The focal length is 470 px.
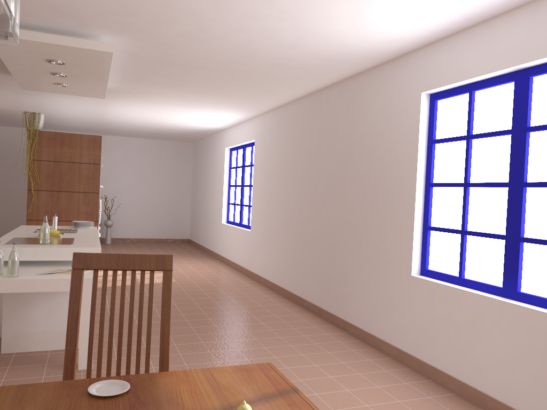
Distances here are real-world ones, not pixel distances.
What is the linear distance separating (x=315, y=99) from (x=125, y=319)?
313 cm

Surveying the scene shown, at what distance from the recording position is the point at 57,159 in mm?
6393

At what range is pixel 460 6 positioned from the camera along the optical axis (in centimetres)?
290

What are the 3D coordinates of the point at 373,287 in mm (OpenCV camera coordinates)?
(886, 734, 4213)

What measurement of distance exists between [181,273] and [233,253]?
1136mm

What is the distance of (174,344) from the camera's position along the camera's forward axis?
3956mm

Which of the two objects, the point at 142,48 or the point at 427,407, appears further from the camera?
the point at 142,48

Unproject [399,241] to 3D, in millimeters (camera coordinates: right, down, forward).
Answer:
(1032, 296, 3885)

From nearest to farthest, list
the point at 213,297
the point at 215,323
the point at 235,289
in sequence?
the point at 215,323 < the point at 213,297 < the point at 235,289

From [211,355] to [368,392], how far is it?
4.13 feet

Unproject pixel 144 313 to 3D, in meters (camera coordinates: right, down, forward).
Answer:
(-1.33, 1.12, 4.89)

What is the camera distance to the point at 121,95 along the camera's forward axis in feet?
20.4

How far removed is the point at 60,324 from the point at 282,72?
118 inches

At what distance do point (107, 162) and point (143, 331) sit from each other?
761 cm

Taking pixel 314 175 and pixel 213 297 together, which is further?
pixel 213 297

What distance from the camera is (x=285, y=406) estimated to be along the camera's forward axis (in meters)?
1.23

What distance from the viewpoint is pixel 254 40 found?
374 cm

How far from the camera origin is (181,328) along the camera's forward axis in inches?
174

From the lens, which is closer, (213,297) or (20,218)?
(213,297)

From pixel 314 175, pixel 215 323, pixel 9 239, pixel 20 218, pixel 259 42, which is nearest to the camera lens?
pixel 259 42

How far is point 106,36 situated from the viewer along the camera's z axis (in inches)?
150

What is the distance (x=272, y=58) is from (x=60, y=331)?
9.40ft

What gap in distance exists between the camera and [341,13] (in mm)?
3104
